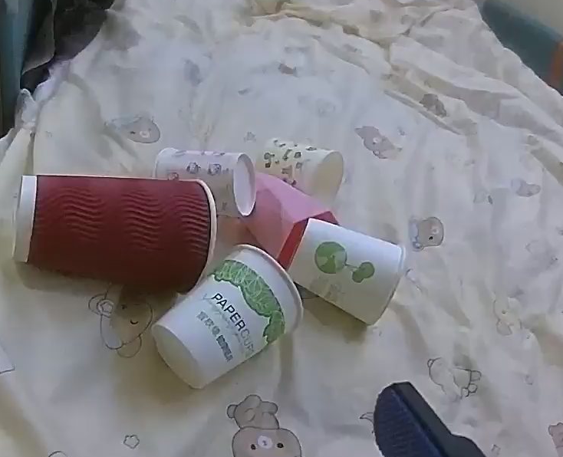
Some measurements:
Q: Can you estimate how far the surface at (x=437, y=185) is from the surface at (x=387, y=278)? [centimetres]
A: 27.1 cm.
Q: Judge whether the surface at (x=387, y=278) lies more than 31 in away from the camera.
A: No.
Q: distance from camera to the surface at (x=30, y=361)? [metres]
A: 0.244 m.
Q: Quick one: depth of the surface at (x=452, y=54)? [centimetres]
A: 115.4 cm.
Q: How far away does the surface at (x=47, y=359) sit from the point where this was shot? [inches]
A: 10.0 in.
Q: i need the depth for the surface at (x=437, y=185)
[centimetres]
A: 57.9 cm.
